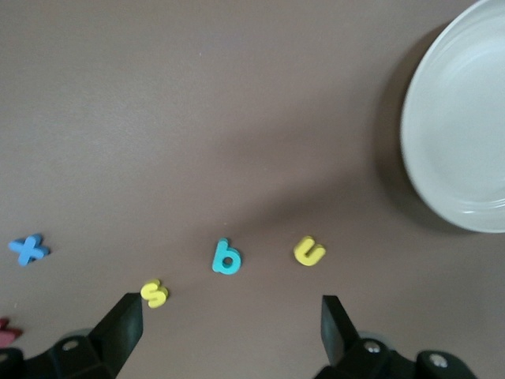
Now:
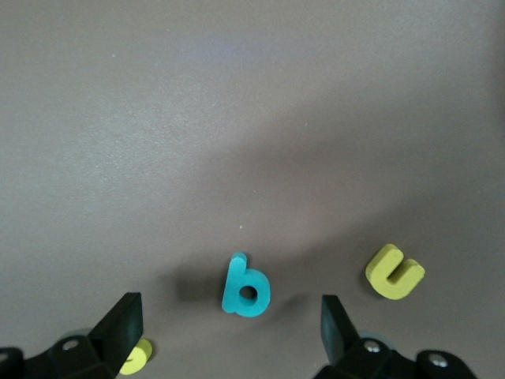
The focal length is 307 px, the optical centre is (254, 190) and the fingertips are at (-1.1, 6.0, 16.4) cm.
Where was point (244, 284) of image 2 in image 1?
[225, 256]
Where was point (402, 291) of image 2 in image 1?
[312, 261]
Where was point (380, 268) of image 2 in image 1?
[301, 249]
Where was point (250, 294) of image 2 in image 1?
[228, 261]
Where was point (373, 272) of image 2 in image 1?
[297, 250]
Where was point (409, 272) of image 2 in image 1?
[317, 251]
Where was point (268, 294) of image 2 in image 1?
[239, 262]
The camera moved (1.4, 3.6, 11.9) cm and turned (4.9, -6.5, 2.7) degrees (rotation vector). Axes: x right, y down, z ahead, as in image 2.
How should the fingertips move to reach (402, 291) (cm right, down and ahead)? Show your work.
In image 1: (312, 261)
Lens distortion: small
Corrected for the turn = (312, 261) rotated by (-4.9, 6.5, -2.7) degrees = (355, 288)
Disparity in x = 355 − 402 = -47 px
Pixels from centre = 355 − 254 = 101 px
Depth = (focal length × move right − pixels from centre × move ahead) ÷ disparity = (307 × 1.4 − 101 × 11.9) ÷ (-47) = (429.8 − 1201.9) ÷ (-47) = -772.1 ÷ (-47) = 16.4 cm
Right of the camera = (x − centre x) × depth ÷ focal length = (402 − 254) × 16.4 ÷ 307 = 7.9 cm
Down from the camera = (y − centre y) × depth ÷ focal length = (291 − 190) × 16.4 ÷ 307 = 5.4 cm
From the fingertips = (right, down, depth) − fingertips = (7.9, 5.4, 16.4) − (-1.1, 6.0, 16.4) = (9.0, -0.6, 0.0) cm
Between the fingers? no
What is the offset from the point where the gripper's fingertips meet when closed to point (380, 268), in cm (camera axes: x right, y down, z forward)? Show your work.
In image 1: (301, 249)
Lens distortion: small
Corrected for the turn = (301, 249) rotated by (-4.9, 6.5, -2.7) degrees = (342, 275)
Disparity in x = 342 − 380 = -38 px
Pixels from centre = 342 − 254 = 88 px
Depth = (focal length × move right − pixels from centre × move ahead) ÷ disparity = (307 × 1.4 − 88 × 11.9) ÷ (-38) = (429.8 − 1047.2) ÷ (-38) = -617.4 ÷ (-38) = 16.2 cm
Right of the camera = (x − centre x) × depth ÷ focal length = (380 − 254) × 16.2 ÷ 307 = 6.6 cm
Down from the camera = (y − centre y) × depth ÷ focal length = (268 − 190) × 16.2 ÷ 307 = 4.1 cm
From the fingertips = (right, down, depth) − fingertips = (6.6, 4.1, 16.2) − (-1.1, 6.0, 16.4) = (7.7, -1.9, -0.2) cm
Between the fingers? no
